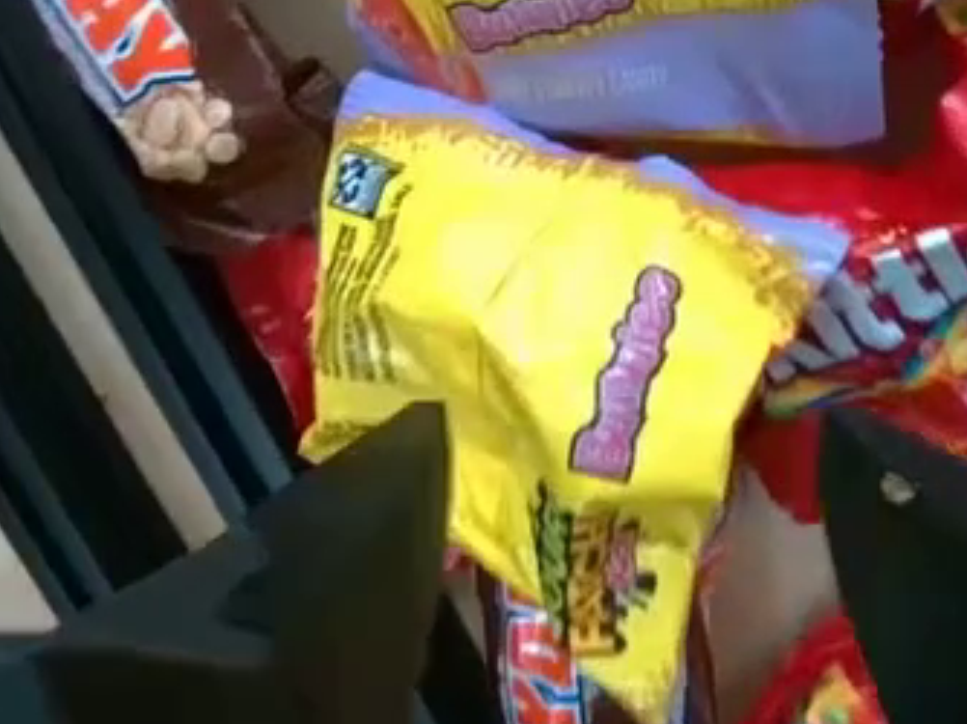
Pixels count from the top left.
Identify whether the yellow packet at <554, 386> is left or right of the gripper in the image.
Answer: Left!
